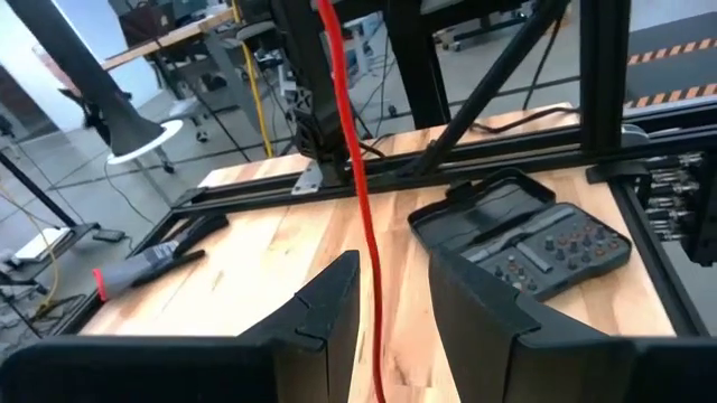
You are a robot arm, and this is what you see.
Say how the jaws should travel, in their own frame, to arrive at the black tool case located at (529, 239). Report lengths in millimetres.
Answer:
Shift 162 mm to the right, 105 mm down and 243 mm forward.
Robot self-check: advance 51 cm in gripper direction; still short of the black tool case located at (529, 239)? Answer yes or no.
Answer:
No.
